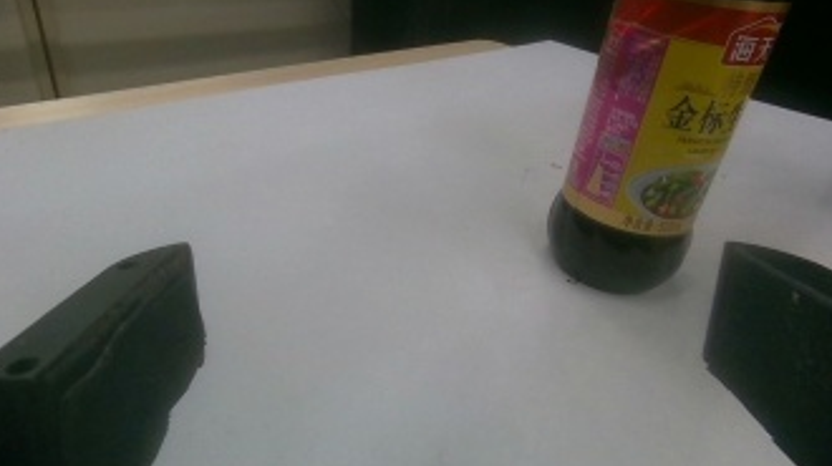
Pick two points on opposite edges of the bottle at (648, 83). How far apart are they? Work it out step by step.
True span ≈ 5.9 cm
Endpoints: (598, 62), (738, 120)
Span in the image = √((738 − 598)² + (120 − 62)²) = 152 px
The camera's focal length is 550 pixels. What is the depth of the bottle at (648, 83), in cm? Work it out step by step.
Depth = focal length × true span / span in the image = 550 × 5.9 / 152 = 21.3 cm
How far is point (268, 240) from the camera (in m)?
0.269
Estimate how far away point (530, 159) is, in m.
0.380
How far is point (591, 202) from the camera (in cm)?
24.5
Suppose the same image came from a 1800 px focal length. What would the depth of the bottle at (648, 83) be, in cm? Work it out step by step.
Depth = focal length × true span / span in the image = 1800 × 5.9 / 152 = 69.9 cm
